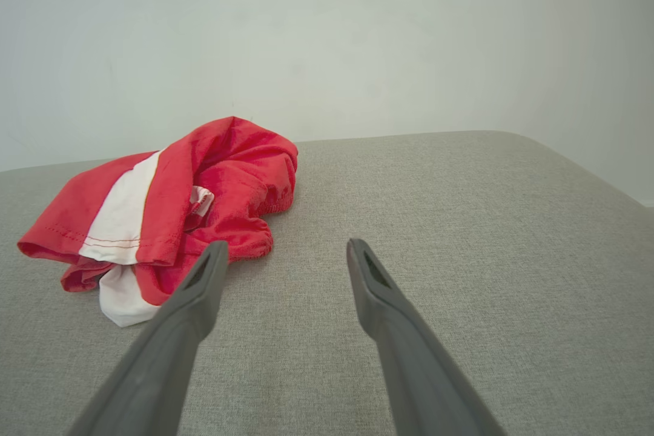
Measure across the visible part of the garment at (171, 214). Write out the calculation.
Real size ≈ 22.4 cm
Opposite edges: (63, 274), (294, 146)
Apparent size = √((294 − 63)² + (274 − 146)²) = 264 px
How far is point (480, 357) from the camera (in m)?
0.183
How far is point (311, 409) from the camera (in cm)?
17.0
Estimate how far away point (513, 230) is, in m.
0.260
